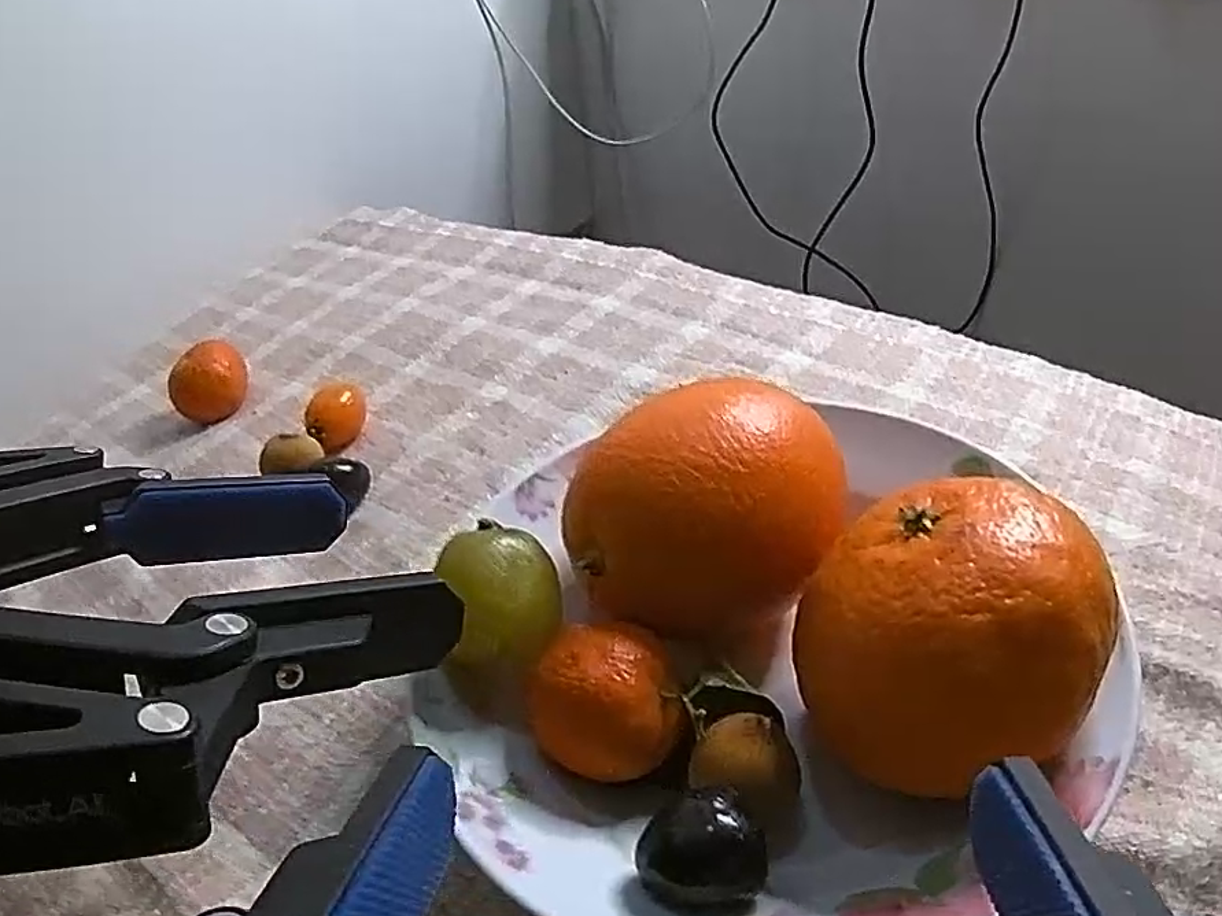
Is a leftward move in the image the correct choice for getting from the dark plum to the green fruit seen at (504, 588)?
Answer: yes
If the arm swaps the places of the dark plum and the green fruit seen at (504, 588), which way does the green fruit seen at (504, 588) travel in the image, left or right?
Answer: right
